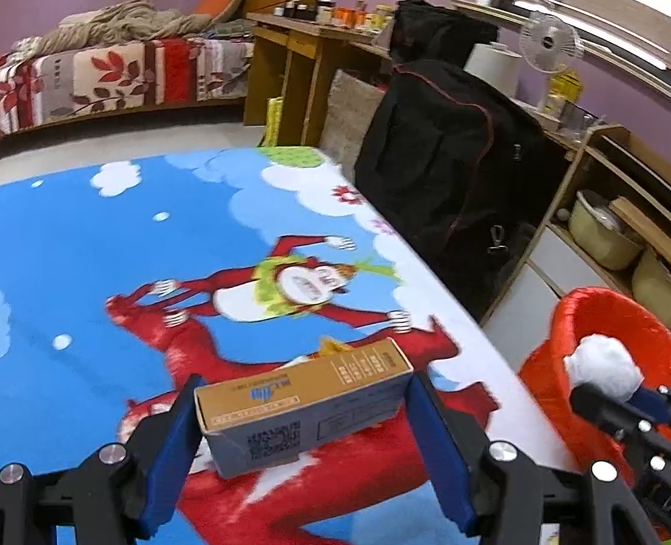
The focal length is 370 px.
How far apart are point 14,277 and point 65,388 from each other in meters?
0.132

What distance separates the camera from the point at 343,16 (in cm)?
158.2

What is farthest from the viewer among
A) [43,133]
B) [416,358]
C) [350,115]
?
[43,133]

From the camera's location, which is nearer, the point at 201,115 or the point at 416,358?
the point at 416,358

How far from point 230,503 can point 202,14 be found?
327.7 centimetres

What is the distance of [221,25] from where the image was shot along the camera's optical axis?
2.132 m

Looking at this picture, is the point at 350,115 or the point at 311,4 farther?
the point at 311,4

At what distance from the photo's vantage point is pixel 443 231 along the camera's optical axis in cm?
83.2

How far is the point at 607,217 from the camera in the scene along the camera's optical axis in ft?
2.134

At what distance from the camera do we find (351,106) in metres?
1.269

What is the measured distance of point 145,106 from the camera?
1751mm

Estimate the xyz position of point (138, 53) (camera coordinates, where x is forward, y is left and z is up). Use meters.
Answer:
(1.552, 1.035, 1.205)

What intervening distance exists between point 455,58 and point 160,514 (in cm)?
112.5

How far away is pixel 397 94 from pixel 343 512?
37.10 inches

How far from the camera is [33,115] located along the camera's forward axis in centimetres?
139.0

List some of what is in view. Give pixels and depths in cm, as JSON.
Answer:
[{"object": "bed", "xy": [92, 77], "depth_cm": 148.4}]

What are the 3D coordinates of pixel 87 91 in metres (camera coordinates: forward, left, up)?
(1.509, 1.312, 1.003)

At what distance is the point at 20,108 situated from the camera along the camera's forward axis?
1320mm
